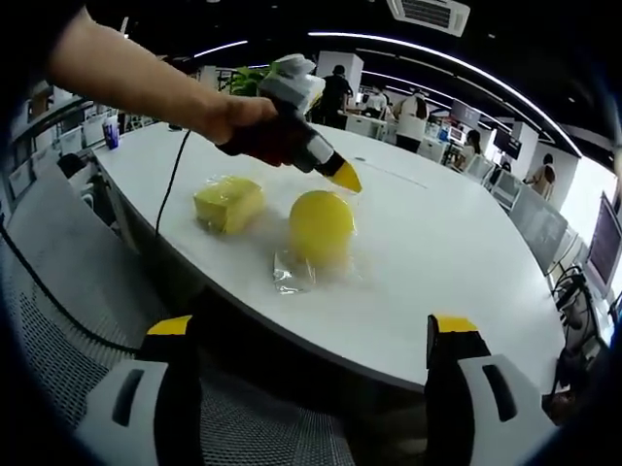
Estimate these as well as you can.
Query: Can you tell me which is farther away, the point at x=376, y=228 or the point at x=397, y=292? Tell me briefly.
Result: The point at x=376, y=228, I'd say.
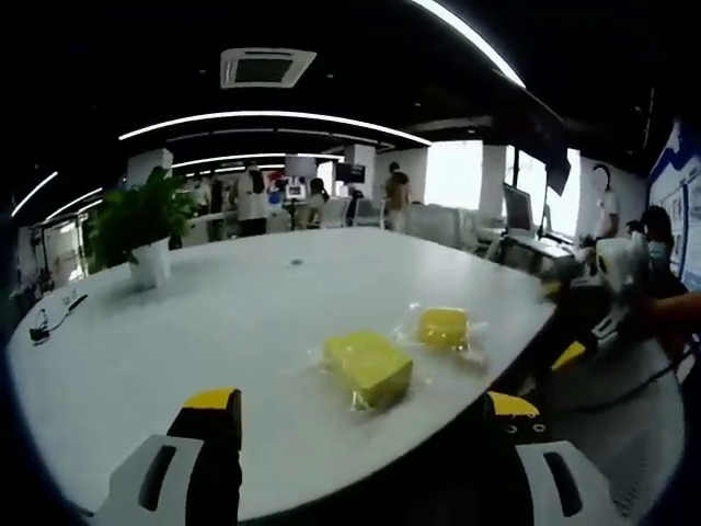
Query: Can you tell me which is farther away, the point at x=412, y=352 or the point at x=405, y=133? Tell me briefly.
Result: The point at x=405, y=133, I'd say.
